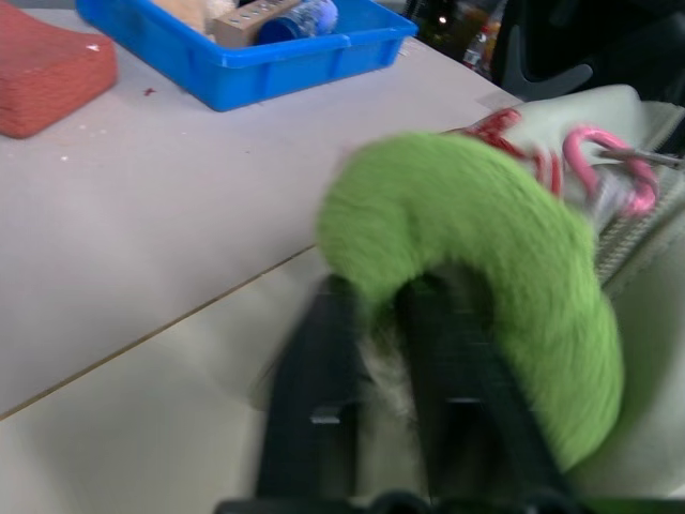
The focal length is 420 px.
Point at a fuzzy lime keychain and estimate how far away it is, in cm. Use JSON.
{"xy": [420, 202], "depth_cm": 8.2}
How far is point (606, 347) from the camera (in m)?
0.078
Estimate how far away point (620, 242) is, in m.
0.108
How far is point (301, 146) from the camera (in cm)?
38.3
